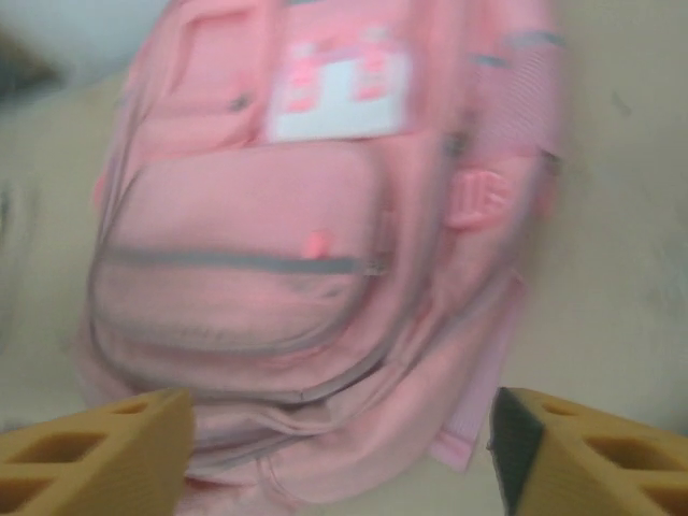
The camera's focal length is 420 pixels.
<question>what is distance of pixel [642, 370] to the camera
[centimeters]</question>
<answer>~22.0 centimeters.</answer>
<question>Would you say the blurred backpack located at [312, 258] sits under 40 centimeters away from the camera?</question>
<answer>Yes.</answer>
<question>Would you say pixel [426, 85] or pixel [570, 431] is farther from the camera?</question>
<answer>Pixel [426, 85].</answer>
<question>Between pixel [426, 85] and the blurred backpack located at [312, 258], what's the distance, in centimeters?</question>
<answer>~13.4 centimeters.</answer>
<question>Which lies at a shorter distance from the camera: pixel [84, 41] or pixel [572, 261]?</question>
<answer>Pixel [572, 261].</answer>
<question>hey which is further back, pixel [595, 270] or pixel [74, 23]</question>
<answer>Pixel [74, 23].</answer>
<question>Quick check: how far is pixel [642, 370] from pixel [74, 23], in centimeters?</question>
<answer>~73.3 centimeters.</answer>
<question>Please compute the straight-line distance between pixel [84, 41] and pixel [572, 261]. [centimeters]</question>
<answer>~68.7 centimeters.</answer>
